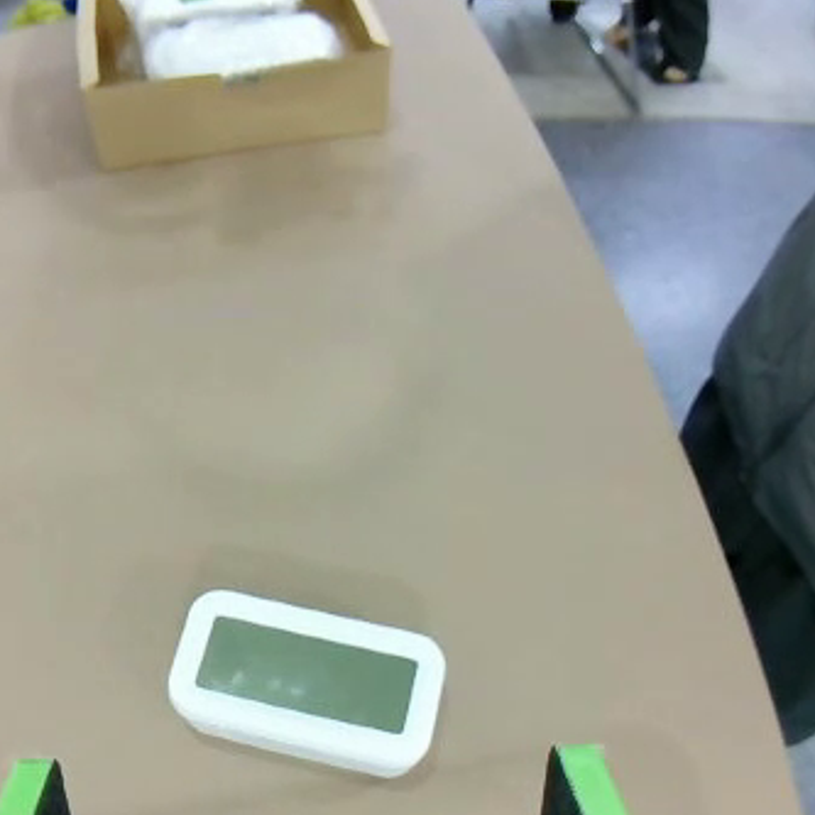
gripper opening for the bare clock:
2.9 inches
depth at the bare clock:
17.4 inches
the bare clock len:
5.3 inches
